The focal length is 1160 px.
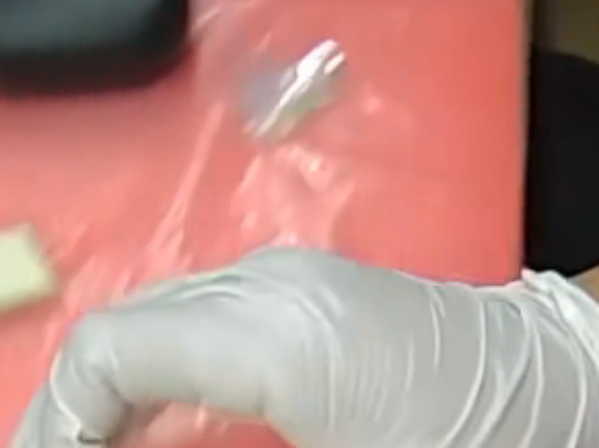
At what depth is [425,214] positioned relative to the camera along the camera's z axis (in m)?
0.360

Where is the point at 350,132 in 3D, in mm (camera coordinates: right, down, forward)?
(17, -30, 383)

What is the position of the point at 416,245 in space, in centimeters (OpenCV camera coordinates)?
(3.6, 0.7, 35.8)

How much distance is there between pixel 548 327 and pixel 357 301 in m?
0.049

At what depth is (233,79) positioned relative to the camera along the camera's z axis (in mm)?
388

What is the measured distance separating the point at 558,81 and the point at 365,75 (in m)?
0.194

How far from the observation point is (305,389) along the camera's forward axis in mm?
230

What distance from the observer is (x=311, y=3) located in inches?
16.06

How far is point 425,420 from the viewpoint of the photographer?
233mm

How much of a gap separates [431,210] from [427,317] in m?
0.117

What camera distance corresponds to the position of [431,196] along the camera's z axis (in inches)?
14.35

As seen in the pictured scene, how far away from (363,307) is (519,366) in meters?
0.036

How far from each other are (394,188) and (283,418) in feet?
0.477

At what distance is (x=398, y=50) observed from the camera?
0.408m

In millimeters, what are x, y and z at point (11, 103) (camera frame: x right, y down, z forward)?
(-94, -39, 378)

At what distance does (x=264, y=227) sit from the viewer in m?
0.362

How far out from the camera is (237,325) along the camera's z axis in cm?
23.2

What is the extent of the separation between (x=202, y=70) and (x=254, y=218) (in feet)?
0.190
